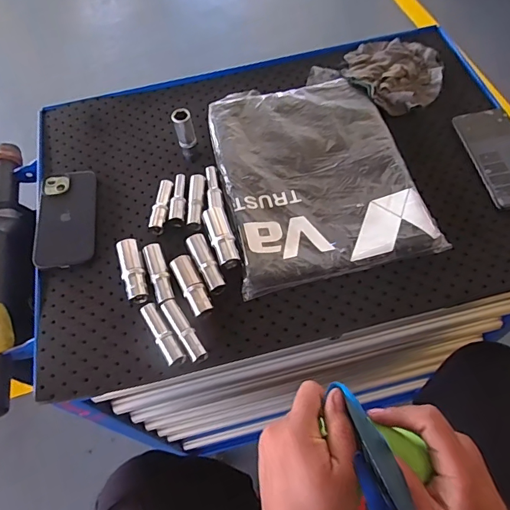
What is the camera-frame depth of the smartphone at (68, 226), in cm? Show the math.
Edges: (66, 173), (63, 268)
True span parallel to the image plane ~ 12.5 cm
Span in pixels = sqrt((66 - 63)**2 + (268 - 173)**2) = 95 px
Focal length ~ 440 px
Depth = focal length * true span / span in pixels = 440 * 12.5 / 95 = 57.9 cm
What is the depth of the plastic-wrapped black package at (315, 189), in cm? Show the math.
Edges: (243, 296), (451, 244)
True span parallel to the image plane ~ 28.6 cm
Span in pixels = sqrt((451 - 243)**2 + (296 - 244)**2) = 214 px
Depth = focal length * true span / span in pixels = 440 * 28.6 / 214 = 58.8 cm
